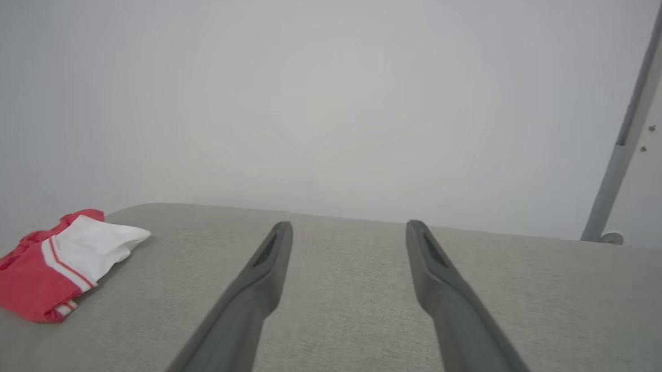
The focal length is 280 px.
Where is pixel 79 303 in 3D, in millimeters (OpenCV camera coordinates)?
(-303, 142, 335)

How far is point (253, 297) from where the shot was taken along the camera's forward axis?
0.080 m

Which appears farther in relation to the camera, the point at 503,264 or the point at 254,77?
the point at 254,77

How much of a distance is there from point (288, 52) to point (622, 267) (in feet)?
1.939

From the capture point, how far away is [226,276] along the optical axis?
0.340 metres

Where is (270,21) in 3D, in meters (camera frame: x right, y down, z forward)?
(-0.110, -0.301, 0.502)

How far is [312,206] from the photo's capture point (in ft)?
2.114

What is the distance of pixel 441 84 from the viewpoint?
463 millimetres

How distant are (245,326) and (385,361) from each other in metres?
0.204

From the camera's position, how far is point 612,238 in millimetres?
533

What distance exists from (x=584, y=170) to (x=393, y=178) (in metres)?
0.328

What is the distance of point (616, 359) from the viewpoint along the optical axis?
0.686 feet

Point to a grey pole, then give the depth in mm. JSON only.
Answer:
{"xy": [631, 148], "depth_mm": 459}

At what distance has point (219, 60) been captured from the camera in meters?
0.564

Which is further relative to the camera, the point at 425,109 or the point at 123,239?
the point at 425,109

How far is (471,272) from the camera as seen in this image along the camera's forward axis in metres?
0.312

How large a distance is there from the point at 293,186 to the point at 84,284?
389 mm

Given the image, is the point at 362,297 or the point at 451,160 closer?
the point at 362,297
